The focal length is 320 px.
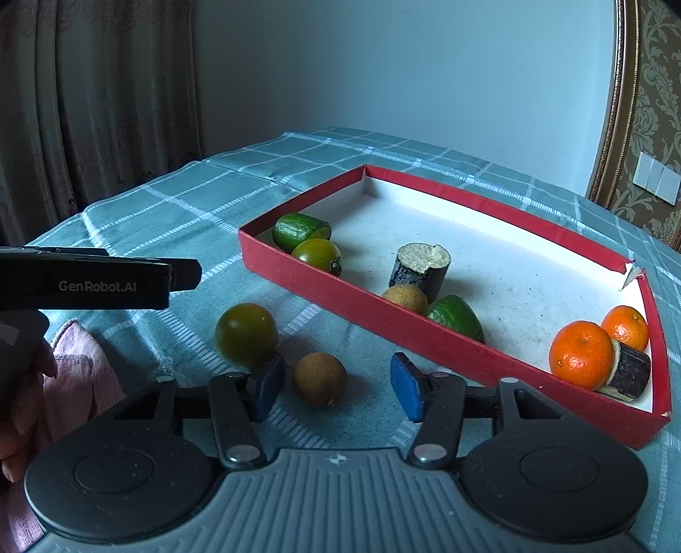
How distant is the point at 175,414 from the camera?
0.071m

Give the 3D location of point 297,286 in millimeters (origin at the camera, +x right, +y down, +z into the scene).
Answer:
(-26, 2, 208)

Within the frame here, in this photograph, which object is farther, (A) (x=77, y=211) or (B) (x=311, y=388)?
(A) (x=77, y=211)

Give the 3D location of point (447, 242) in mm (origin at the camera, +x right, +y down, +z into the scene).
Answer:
(99, -37, 273)

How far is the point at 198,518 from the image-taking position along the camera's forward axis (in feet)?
0.120

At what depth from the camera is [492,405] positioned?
80 mm

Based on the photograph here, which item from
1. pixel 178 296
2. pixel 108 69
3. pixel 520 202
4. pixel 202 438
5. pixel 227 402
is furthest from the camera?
pixel 108 69

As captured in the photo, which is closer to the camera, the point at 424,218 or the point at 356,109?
the point at 424,218

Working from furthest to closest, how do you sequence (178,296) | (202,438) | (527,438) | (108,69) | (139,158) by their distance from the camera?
1. (139,158)
2. (108,69)
3. (178,296)
4. (202,438)
5. (527,438)

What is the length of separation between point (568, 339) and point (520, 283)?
92mm

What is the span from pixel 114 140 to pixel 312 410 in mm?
964

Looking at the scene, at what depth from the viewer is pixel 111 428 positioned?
0.054 meters

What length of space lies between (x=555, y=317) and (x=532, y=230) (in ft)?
0.339

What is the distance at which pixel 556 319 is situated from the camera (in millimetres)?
201

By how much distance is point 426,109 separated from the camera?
2.353 ft

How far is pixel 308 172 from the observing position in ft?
1.347

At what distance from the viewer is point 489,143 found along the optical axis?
0.701 meters

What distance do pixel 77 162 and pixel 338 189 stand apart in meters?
0.721

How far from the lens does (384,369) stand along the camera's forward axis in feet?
0.565

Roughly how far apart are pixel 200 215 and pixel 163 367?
0.197 meters

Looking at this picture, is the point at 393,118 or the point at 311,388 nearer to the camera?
the point at 311,388

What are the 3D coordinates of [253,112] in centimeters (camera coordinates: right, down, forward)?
(-26.6, -54.4, 88.5)

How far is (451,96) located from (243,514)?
87.0 centimetres
